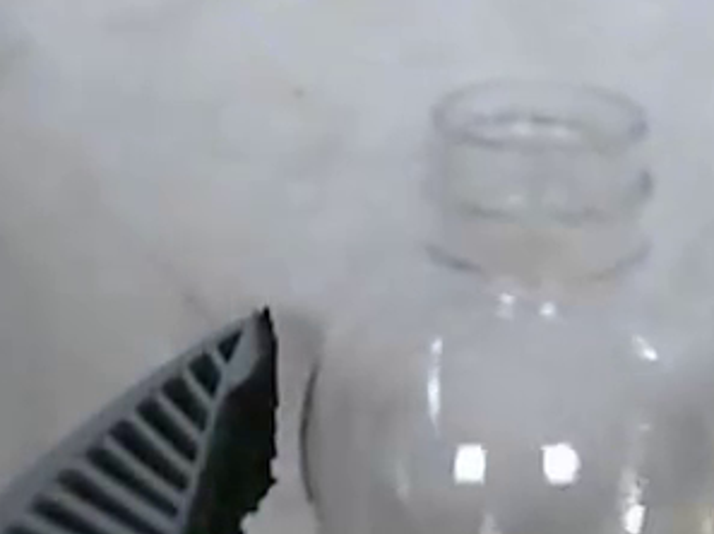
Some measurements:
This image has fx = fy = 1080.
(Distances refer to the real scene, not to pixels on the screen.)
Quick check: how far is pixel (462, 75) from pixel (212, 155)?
3.2 centimeters
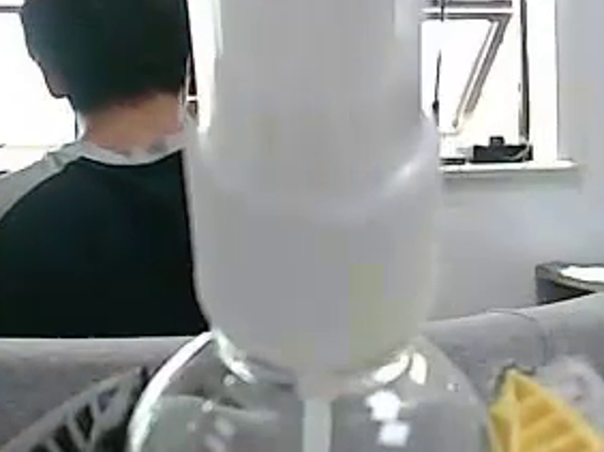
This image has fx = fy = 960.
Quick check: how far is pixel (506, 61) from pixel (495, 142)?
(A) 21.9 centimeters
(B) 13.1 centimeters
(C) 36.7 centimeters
A
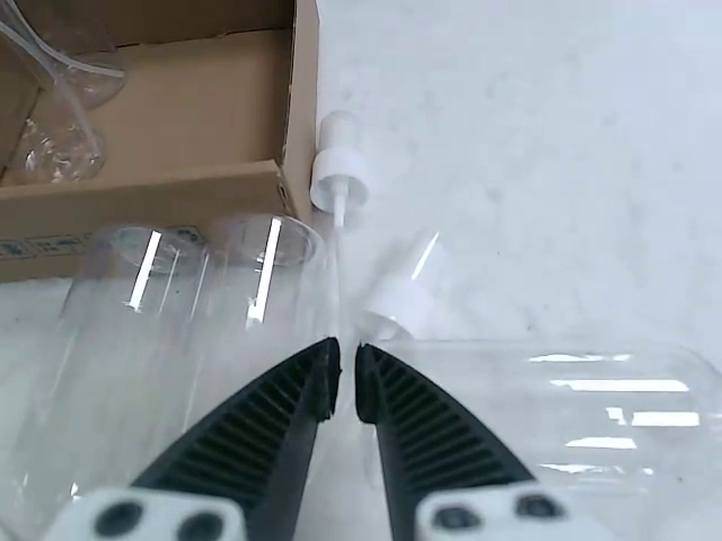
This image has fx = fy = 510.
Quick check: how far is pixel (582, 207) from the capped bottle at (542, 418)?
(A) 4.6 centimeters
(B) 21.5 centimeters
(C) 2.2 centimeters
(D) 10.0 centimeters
D
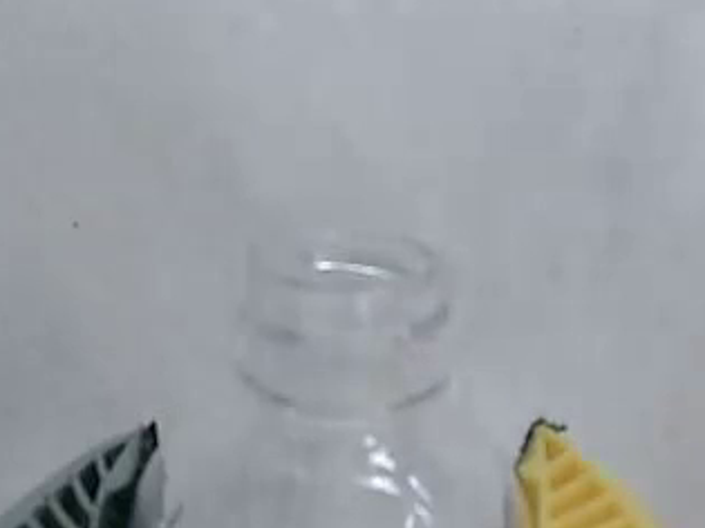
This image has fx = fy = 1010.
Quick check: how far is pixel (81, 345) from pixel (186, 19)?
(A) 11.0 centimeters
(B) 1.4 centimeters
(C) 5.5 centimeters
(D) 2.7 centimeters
C
